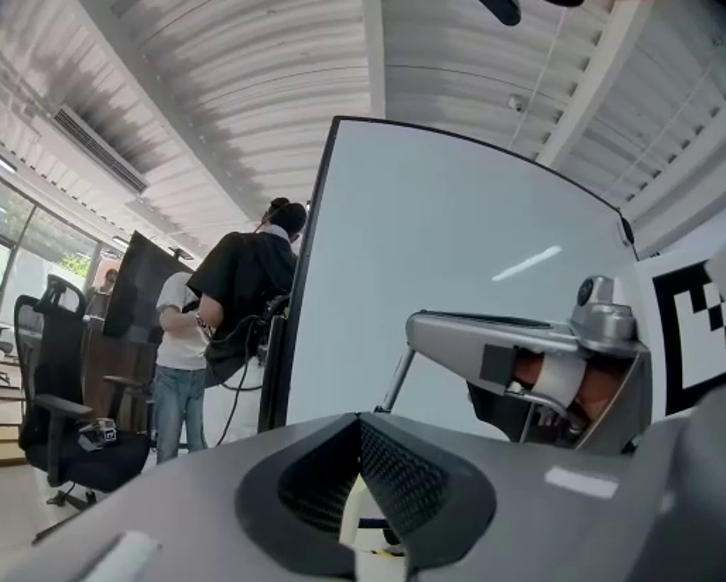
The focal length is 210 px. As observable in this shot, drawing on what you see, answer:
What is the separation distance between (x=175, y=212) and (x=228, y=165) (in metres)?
1.467

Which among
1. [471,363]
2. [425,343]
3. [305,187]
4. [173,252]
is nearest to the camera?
[471,363]

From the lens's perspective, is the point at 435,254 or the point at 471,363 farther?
the point at 435,254

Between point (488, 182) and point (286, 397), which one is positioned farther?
point (488, 182)

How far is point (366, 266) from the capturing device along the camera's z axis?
14.27 inches

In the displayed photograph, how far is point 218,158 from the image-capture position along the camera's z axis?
177.3 cm

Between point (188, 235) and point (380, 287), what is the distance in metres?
4.167

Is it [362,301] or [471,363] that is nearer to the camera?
[471,363]

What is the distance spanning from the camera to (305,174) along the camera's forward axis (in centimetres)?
206.2

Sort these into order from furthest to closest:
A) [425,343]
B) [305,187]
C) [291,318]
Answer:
[305,187] → [291,318] → [425,343]

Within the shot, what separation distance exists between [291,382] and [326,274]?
182 millimetres

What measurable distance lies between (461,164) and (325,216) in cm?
36.1

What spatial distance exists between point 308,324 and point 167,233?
395.2 cm

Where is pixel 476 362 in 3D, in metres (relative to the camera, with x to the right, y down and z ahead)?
(0.059, 0.036, 0.099)

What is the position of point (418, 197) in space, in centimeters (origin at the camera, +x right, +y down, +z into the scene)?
(11.4, -19.4, 42.1)

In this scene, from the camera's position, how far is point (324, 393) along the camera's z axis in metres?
0.289

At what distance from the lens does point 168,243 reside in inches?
111.06

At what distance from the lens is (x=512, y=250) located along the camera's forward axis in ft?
1.291

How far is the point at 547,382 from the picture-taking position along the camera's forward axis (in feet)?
0.250

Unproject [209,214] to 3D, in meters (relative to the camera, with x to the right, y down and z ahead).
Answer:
(-2.154, -1.152, 2.580)

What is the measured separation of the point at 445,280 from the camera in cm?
36.2

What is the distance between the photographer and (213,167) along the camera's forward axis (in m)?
1.760
